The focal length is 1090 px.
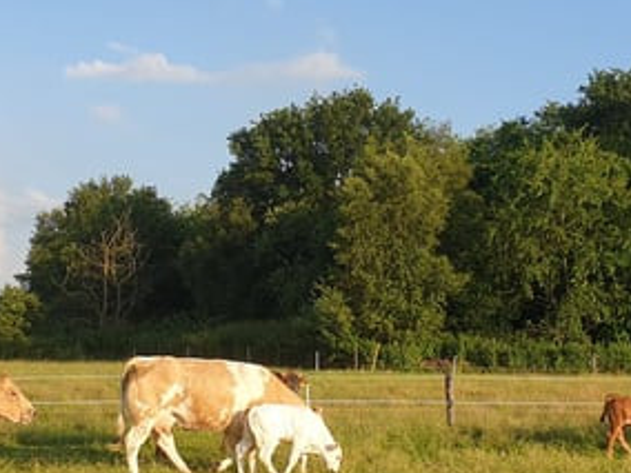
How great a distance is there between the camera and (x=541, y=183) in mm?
48592

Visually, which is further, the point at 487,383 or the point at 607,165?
the point at 607,165

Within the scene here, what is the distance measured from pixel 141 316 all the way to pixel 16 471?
182 feet

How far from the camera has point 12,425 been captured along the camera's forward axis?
64.7 ft

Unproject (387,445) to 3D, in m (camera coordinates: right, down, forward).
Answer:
(1.15, 3.37, 17.82)

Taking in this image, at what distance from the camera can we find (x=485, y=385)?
31.6 m

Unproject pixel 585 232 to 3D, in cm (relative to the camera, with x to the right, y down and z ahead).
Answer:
(1174, -20, 4886)

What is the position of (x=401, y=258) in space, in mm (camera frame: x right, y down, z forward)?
(3816, 1007, 49895)

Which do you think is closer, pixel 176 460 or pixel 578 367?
pixel 176 460

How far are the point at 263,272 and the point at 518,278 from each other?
17412mm

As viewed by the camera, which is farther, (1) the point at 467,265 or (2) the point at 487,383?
(1) the point at 467,265

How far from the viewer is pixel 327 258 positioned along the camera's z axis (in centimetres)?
5645

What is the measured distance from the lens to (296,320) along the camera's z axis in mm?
52416

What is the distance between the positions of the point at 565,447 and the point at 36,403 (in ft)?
39.8

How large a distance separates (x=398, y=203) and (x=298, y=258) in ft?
33.8

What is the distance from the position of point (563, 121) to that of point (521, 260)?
59.3ft

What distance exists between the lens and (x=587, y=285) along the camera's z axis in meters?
48.2

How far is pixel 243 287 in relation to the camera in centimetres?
6318

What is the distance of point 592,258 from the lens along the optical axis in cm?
4810

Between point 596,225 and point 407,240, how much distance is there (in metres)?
8.21

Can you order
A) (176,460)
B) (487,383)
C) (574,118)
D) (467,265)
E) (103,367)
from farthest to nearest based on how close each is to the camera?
(574,118) > (467,265) > (103,367) > (487,383) > (176,460)

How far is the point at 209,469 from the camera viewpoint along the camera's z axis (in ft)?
49.7

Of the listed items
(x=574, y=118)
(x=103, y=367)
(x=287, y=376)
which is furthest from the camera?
(x=574, y=118)
